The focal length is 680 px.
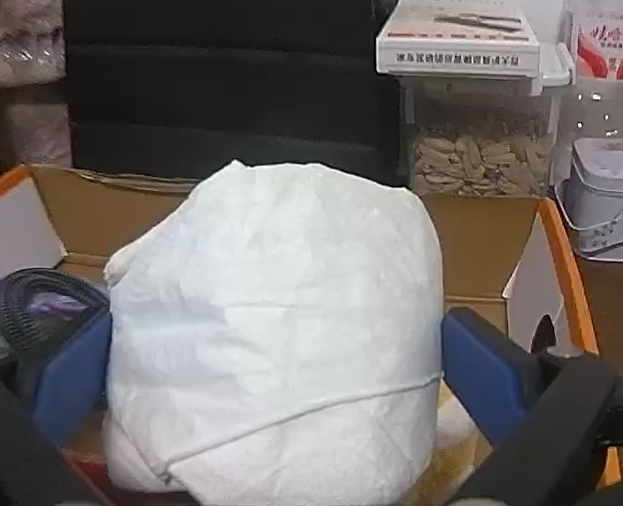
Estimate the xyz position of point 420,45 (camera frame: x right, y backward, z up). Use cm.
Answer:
(6.4, -38.2, 11.9)

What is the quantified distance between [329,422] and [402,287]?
1.23 inches

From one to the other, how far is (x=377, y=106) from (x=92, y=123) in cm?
23.5

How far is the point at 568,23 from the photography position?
47.3cm

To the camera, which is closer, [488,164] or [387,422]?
[387,422]

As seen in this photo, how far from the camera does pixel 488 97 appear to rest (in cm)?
42.9

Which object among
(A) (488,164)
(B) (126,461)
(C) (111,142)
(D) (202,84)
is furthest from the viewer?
(C) (111,142)

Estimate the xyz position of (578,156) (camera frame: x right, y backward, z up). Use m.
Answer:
(0.185, -0.447, 0.062)

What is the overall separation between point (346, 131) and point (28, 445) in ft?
1.37

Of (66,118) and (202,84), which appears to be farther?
(66,118)

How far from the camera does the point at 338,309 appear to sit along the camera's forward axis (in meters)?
0.13

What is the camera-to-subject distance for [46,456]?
69 mm

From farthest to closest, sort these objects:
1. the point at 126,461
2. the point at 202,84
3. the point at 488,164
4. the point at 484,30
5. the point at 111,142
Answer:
the point at 111,142
the point at 202,84
the point at 488,164
the point at 484,30
the point at 126,461

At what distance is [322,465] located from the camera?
0.12 m

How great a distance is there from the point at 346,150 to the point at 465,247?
0.13m

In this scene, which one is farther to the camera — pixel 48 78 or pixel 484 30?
pixel 48 78

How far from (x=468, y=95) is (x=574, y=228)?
0.376 feet

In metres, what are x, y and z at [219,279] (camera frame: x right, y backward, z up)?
(-0.017, -0.129, -0.005)

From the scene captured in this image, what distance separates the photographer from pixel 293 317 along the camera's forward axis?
0.413 ft

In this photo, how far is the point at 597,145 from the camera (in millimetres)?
465

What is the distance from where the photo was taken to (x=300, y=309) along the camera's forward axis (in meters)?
0.13

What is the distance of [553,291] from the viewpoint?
30.9cm

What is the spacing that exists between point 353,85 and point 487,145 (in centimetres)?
9.9
